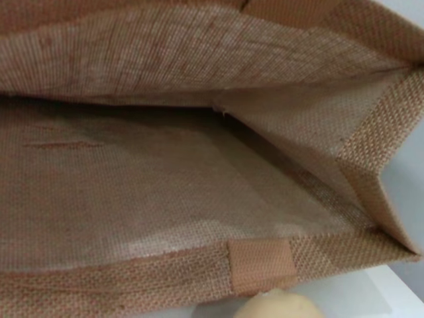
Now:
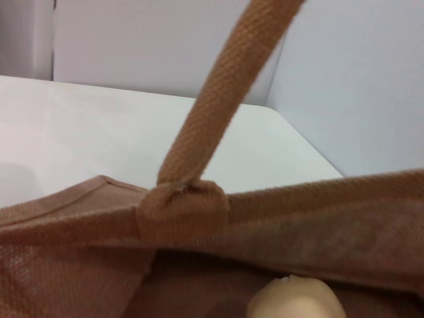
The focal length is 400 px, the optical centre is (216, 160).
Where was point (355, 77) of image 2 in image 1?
out of view
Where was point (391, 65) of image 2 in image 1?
out of view
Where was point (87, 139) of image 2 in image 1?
out of view
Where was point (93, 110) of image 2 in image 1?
out of view
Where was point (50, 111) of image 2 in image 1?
out of view
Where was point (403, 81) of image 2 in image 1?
out of view
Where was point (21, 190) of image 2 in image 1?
out of view
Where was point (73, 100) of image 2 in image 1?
out of view
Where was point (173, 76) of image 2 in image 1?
out of view
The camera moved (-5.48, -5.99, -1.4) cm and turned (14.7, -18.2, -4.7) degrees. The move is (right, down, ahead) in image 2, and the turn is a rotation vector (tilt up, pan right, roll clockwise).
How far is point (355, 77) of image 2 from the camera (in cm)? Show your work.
Same point in image 1: out of view, so can't triangulate
Depth by eye ≈ 55.5 cm
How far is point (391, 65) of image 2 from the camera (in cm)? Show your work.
Same point in image 1: out of view, so can't triangulate
Depth by eye ≈ 49.0 cm
